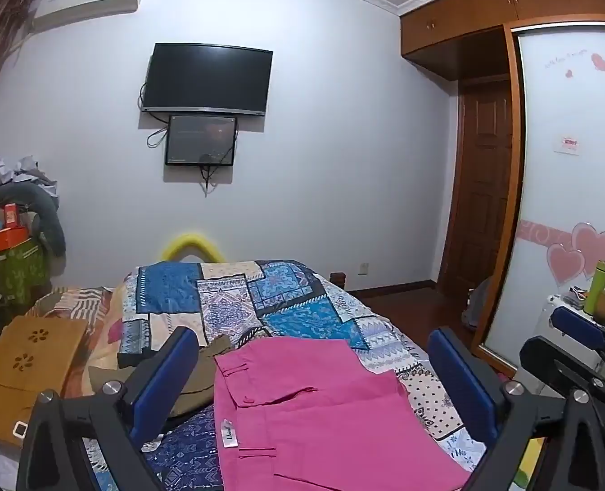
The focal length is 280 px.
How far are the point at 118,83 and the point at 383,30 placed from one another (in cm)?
196.9

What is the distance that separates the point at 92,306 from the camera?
2.665 ft

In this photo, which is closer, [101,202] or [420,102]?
[101,202]

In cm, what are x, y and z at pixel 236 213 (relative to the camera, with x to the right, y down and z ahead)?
(-41.0, -19.6, 167.1)

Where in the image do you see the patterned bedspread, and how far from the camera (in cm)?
[267,293], 89.8 cm

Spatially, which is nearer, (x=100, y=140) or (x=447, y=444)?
(x=447, y=444)

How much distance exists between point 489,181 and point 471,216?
35.2 centimetres

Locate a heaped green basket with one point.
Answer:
(1, 266)

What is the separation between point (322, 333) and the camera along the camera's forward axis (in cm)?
66.6

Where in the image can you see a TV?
(208,77)

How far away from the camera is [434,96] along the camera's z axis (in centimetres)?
201.4

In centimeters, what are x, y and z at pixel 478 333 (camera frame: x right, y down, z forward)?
(103.9, 52.0, 134.3)

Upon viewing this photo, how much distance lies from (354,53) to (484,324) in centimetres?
201.7

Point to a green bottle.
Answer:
(595, 284)

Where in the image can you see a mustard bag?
(23,371)

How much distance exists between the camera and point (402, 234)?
7.355 feet

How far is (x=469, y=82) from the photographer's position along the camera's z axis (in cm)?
186.6

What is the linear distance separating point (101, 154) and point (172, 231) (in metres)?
0.670

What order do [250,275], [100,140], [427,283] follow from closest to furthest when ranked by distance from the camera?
1. [250,275]
2. [100,140]
3. [427,283]

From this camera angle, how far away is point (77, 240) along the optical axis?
51.00 inches

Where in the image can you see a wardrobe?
[582,186]

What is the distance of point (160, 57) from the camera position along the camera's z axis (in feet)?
3.808

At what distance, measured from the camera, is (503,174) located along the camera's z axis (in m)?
1.704
